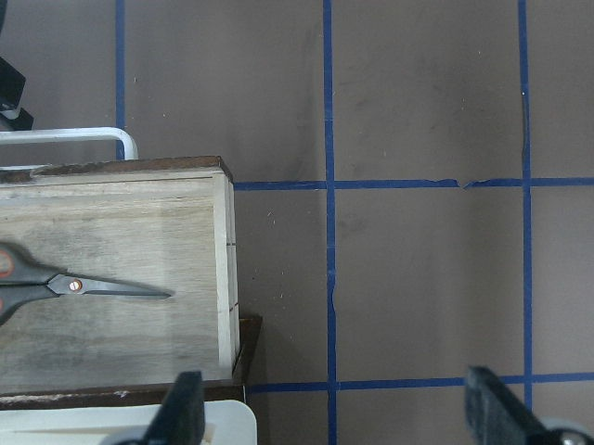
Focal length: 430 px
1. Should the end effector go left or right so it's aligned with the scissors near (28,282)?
left
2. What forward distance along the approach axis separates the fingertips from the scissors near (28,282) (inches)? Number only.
8.1
